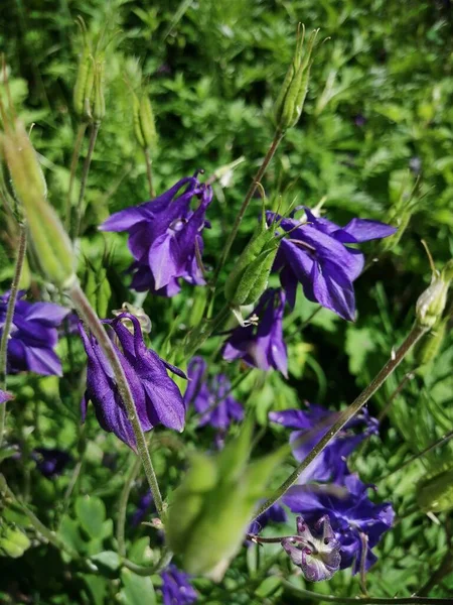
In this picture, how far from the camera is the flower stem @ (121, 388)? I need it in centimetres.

22.8 cm.

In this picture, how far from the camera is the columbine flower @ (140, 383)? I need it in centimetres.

26.3 cm.

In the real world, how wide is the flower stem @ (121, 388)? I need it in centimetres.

0.2 cm.

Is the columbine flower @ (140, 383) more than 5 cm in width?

No.

